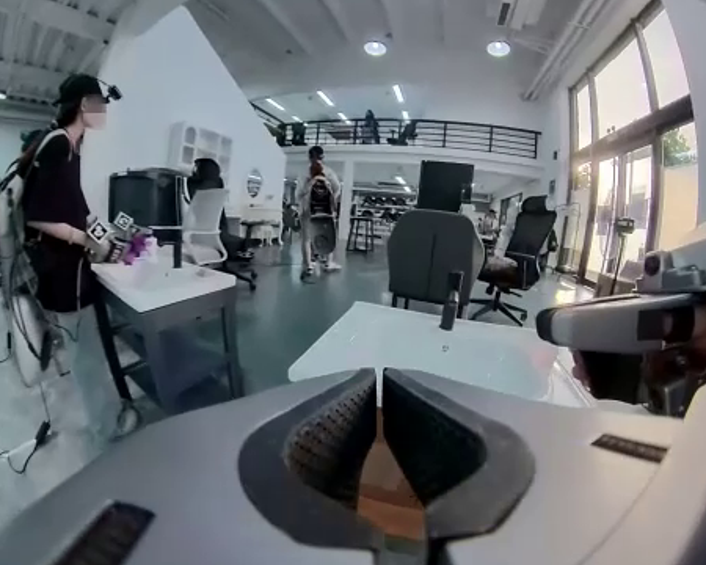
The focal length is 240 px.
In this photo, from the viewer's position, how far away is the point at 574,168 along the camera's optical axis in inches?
129.58

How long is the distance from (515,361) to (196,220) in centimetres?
216.3

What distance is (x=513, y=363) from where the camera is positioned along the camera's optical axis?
514 mm

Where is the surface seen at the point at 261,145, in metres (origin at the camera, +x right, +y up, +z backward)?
(-1.939, 2.753, -4.239)

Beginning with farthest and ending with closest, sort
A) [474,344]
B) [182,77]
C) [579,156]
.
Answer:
[579,156]
[182,77]
[474,344]

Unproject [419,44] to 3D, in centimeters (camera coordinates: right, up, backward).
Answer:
(166.5, 633.0, -432.5)

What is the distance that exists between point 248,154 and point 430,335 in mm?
4682

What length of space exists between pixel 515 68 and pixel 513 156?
252.4 centimetres

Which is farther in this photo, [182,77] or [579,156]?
[579,156]

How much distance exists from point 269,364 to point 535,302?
2.81 m

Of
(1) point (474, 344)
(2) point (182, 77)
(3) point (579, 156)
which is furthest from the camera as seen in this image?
(3) point (579, 156)

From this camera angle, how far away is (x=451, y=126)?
518.8 centimetres

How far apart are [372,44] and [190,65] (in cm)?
417.9

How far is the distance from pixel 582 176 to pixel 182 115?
22.677ft

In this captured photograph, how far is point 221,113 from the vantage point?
10.129 ft

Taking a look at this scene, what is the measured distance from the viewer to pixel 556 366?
1.573ft

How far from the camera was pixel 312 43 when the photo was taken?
4851 millimetres

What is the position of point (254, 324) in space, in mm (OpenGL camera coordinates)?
(-691, -301, -1637)

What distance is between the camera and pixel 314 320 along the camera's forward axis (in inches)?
70.55

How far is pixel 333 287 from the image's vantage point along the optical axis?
2.58 m

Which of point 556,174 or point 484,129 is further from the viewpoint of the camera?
point 484,129

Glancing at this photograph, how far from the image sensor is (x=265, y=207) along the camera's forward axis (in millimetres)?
4633

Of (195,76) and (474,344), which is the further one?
(195,76)
